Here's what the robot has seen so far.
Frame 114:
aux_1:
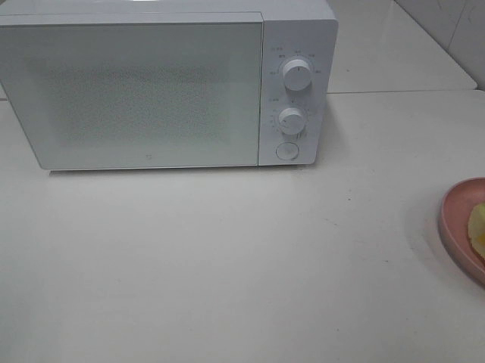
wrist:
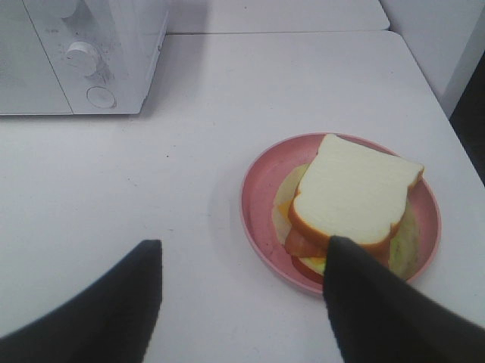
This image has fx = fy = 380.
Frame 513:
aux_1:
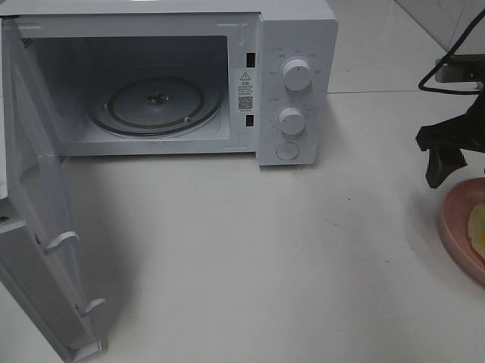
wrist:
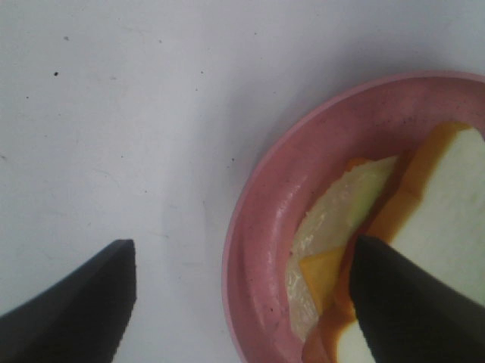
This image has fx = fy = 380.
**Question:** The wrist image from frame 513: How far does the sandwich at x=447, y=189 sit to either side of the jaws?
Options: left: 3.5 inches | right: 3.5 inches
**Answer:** right: 3.5 inches

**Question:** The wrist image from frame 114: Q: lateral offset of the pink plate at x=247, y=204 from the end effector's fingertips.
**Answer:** right: 0.5 inches

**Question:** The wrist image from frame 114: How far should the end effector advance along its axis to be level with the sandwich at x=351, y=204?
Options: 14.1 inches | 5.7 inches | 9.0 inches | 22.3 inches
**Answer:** 9.0 inches

